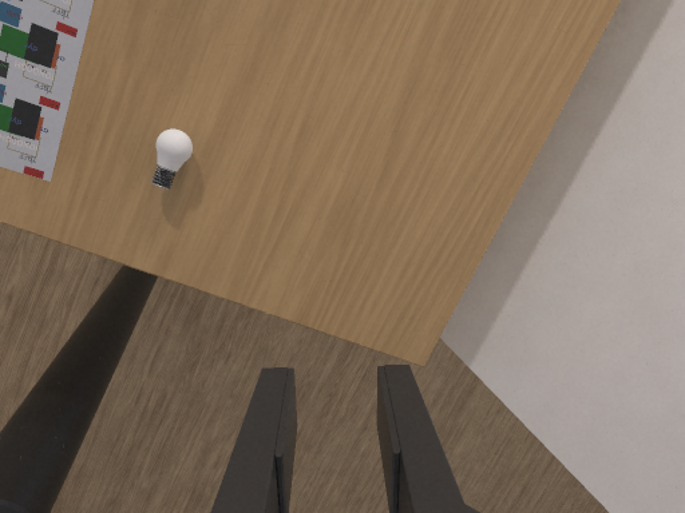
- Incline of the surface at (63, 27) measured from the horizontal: 0 degrees
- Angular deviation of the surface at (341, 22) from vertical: 90 degrees
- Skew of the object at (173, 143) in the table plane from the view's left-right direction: 66 degrees
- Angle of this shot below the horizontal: 69 degrees
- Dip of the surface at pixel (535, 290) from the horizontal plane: 90 degrees
